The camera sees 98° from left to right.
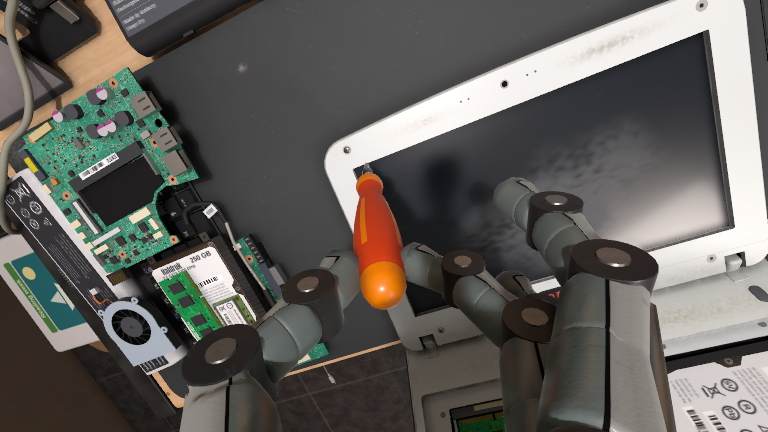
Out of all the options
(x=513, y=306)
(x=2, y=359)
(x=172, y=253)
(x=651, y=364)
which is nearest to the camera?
(x=651, y=364)

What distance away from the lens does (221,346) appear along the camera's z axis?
8.1cm

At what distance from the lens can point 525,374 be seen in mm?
68

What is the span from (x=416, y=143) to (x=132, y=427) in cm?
195.0

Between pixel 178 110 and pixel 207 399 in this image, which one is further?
pixel 178 110

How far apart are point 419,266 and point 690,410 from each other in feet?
0.698

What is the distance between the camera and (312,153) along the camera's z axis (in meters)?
0.250

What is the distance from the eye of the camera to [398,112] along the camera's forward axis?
222 millimetres

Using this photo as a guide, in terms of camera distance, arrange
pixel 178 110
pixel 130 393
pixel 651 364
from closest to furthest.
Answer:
pixel 651 364 → pixel 178 110 → pixel 130 393

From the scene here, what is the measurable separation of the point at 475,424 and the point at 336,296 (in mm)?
198

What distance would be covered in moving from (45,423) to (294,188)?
5.586 feet

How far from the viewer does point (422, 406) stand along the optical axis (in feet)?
0.821

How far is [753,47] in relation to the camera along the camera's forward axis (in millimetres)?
201

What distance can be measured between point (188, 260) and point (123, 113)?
0.383 feet

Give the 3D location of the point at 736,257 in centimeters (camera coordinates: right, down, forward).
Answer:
(23.9, 2.8, 22.7)

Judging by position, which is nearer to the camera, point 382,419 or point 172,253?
point 172,253

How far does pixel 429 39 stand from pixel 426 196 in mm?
104

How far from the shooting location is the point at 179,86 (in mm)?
245

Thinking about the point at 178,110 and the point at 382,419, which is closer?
the point at 178,110

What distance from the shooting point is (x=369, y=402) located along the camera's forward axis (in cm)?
128.5

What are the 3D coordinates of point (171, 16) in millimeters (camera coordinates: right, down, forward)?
(-138, -129, 216)

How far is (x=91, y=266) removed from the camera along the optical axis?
279mm

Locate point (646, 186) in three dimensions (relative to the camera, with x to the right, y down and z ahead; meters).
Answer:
(0.175, -0.020, 0.223)
